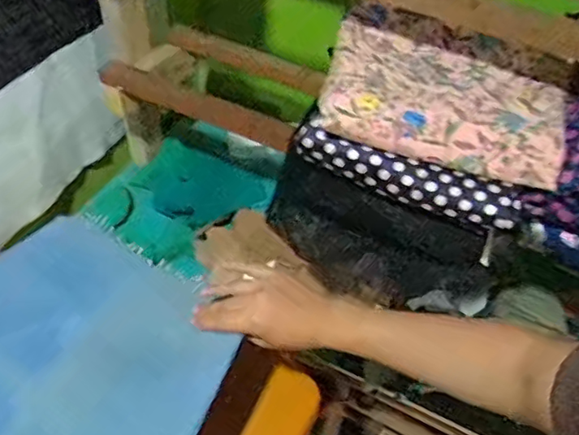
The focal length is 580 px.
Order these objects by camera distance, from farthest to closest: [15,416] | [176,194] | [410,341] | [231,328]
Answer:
1. [176,194]
2. [15,416]
3. [231,328]
4. [410,341]

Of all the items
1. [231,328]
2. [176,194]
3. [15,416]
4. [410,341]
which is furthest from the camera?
[176,194]

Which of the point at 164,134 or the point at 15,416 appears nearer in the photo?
the point at 15,416

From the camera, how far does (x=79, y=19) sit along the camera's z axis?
839mm

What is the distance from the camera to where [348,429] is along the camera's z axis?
1.300 meters

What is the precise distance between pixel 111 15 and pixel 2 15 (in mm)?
157

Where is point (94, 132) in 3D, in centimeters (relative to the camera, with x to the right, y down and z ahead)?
(-34.0, -14.7, 100.1)

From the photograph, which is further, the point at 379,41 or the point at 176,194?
the point at 176,194

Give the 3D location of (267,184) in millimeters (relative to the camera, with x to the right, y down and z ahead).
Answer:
(-39, -59, 1014)

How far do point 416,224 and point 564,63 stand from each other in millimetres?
220

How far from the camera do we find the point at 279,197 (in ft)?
2.210

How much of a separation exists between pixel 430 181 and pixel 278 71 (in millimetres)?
424

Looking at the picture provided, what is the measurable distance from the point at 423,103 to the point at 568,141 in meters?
0.144

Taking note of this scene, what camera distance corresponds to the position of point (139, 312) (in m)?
0.644

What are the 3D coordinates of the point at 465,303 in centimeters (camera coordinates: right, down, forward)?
(25.4, 12.4, 83.3)

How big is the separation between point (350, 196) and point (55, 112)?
53.4 centimetres

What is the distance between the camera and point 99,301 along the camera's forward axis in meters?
0.694

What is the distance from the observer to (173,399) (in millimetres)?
537

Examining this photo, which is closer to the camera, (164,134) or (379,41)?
(379,41)

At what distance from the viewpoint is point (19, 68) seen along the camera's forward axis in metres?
0.815

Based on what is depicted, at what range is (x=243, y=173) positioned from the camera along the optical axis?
1027 millimetres

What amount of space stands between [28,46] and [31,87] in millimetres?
62

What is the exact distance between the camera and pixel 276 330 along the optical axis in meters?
0.536
